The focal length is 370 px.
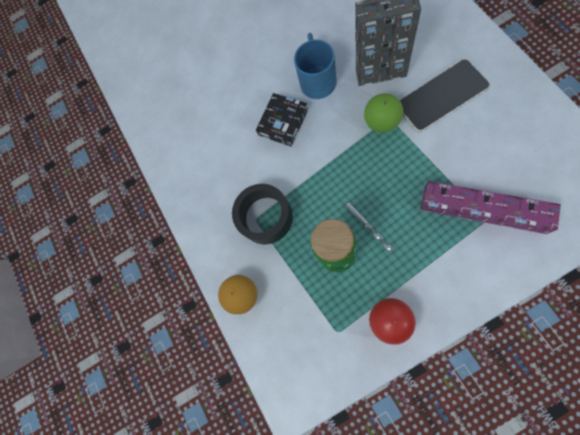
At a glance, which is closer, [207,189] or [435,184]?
[435,184]

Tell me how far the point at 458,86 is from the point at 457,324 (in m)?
0.42

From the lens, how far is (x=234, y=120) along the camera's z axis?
0.75 m

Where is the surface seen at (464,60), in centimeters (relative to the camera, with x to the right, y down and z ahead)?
(32.2, -29.0, 69.2)

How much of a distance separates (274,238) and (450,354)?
1118mm

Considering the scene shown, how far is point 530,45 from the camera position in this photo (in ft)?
5.46

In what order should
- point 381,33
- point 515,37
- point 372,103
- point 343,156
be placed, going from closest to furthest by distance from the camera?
1. point 381,33
2. point 372,103
3. point 343,156
4. point 515,37

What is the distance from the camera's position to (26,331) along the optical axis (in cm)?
171.1

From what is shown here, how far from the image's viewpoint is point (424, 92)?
2.264ft

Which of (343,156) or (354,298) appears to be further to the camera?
(343,156)

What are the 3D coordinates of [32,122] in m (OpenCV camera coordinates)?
(-1.405, -0.516, 2.040)

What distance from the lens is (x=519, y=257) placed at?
605mm

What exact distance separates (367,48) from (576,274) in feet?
4.41

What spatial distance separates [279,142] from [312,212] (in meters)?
0.15

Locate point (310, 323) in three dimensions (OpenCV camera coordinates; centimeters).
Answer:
(3.5, 17.9, 63.6)

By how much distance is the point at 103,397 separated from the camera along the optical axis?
1618 mm

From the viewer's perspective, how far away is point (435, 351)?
59.4 centimetres

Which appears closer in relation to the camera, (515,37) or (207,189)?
(207,189)

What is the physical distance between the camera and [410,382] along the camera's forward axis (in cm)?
142.9

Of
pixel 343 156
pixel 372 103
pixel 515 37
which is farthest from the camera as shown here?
pixel 515 37

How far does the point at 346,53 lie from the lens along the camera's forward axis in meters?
0.75

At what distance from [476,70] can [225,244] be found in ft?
1.84

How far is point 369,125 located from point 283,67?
0.23 meters
